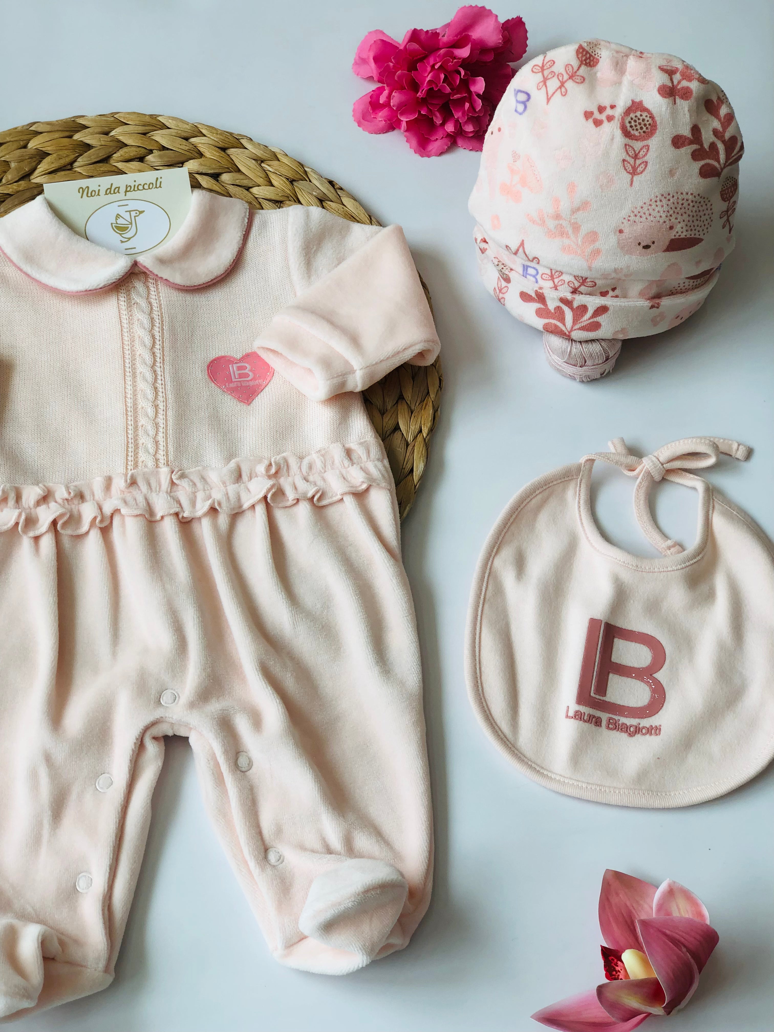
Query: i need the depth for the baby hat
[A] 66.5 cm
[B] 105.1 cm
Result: [A]
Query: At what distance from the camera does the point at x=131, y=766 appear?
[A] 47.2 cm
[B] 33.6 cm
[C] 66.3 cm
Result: [C]
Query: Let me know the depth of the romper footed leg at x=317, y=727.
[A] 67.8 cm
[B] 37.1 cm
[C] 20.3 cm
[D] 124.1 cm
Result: [A]
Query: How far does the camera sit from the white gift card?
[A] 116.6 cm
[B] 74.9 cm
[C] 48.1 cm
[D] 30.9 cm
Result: [B]
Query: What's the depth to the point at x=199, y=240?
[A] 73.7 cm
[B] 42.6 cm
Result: [A]
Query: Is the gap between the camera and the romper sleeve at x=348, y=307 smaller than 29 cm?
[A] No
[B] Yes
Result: [A]
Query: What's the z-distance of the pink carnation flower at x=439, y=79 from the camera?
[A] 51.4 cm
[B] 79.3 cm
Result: [B]
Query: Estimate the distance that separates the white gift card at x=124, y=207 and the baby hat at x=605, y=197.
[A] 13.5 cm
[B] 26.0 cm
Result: [B]
